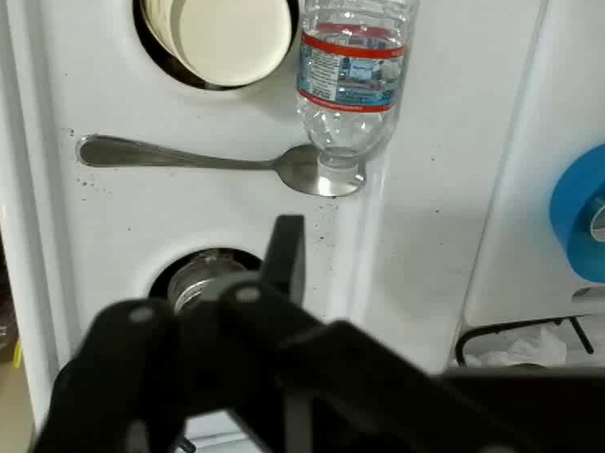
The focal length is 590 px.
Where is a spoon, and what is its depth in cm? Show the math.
Pixel: (103, 150)
Edges: (80, 140), (365, 177)
Apparent size = √((365 - 80)² + (177 - 140)²) = 287 px
Actual size ≈ 19.3 cm
Distance = focal length × actual size / apparent size = 590 × 19.3 / 287 = 39.7 cm
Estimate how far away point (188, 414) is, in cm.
11.5
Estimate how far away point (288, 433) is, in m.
0.098
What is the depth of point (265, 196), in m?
0.441
